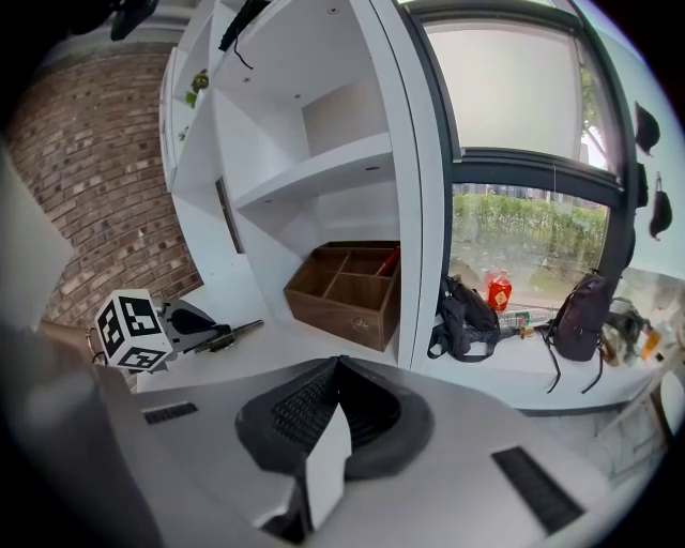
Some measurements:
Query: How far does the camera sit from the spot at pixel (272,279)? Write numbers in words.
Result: Thirty-one centimetres.
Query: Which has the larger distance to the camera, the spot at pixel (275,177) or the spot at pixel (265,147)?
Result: The spot at pixel (265,147).
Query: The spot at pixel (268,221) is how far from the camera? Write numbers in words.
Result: Twenty-eight centimetres.
